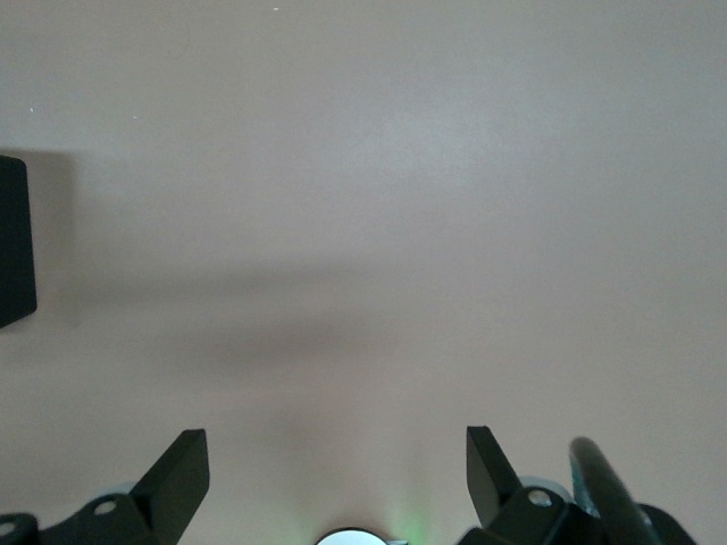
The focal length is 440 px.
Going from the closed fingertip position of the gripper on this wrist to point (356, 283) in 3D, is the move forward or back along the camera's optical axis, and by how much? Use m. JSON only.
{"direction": "forward", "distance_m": 0.475}

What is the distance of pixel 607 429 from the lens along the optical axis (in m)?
0.68

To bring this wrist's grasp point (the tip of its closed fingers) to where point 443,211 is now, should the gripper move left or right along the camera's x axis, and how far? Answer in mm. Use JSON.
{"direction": "right", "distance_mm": 119}

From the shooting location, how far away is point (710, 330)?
2.122ft

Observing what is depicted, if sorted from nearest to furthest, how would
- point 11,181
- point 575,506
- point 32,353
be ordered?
point 575,506, point 11,181, point 32,353

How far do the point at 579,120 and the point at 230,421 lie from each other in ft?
2.21

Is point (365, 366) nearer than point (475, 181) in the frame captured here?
No

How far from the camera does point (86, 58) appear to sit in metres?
0.59

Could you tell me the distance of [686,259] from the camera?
0.63m

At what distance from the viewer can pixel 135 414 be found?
67.7 cm

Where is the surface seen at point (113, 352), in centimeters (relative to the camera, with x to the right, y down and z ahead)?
(-38.3, 11.8, 65.9)

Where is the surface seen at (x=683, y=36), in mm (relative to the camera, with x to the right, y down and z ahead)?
(419, -314, 577)

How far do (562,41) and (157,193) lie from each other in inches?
23.29

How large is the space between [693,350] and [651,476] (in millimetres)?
213

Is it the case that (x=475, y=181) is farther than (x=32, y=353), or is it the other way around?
(x=32, y=353)

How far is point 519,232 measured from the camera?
0.62 metres

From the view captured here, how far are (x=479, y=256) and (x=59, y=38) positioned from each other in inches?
25.35

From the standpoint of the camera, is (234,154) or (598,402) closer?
(234,154)

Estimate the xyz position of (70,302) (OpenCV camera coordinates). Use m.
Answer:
(-0.438, 0.042, 0.646)

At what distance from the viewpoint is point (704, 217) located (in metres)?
0.62

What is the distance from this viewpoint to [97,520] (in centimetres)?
9.9

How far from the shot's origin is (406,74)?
0.59m

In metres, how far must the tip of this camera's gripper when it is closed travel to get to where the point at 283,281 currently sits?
0.49

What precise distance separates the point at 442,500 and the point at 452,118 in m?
0.58

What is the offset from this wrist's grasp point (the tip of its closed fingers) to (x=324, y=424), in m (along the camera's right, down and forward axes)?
(-0.054, 0.171, 0.512)

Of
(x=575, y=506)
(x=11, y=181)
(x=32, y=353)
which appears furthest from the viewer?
(x=32, y=353)

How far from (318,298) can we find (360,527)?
388 mm
